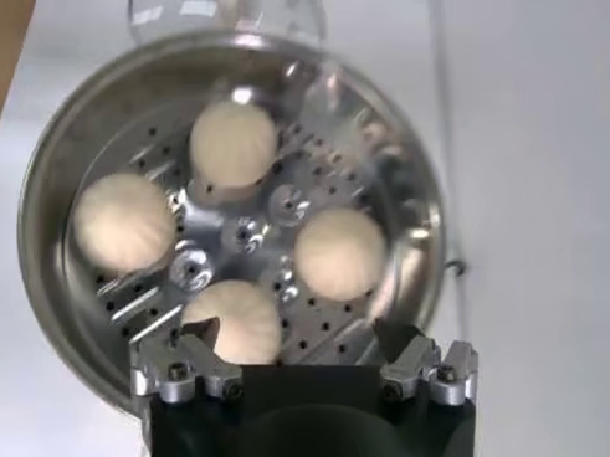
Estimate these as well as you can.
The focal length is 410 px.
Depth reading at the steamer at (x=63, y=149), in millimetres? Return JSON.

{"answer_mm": 287}

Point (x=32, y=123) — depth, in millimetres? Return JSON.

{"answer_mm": 489}

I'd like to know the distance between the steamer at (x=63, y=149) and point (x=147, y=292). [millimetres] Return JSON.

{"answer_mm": 125}

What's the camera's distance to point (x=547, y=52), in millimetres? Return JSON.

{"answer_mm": 712}

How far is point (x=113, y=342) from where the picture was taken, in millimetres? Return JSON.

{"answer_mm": 301}

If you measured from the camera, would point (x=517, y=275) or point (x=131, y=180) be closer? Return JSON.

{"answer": "point (x=131, y=180)"}

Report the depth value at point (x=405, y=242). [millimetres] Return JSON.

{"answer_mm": 338}

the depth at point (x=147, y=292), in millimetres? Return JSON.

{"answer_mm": 320}

